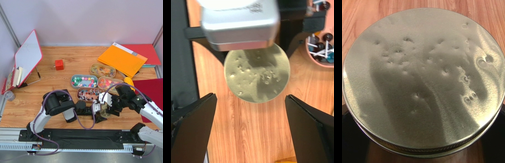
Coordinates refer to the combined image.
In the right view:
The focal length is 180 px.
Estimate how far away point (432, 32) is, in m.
0.10
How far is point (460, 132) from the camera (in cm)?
7.0
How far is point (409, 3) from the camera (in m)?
0.22
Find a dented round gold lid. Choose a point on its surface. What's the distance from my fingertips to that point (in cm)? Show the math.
Where the fingertips would meet: pixel (425, 95), depth ≈ 14.9 cm
Dented round gold lid: pixel (425, 75), depth ≈ 8.2 cm
Ahead = object depth − fingertip depth = 8.2 − 14.9 = -6.7 cm
Right of the fingertips ≈ 0.0 cm
Down from the fingertips ≈ -1.8 cm
Straight-line distance = √(ahead² + right² + down²) = √((-6.7)² + 0.0² + (-1.8)²) = 6.9 cm
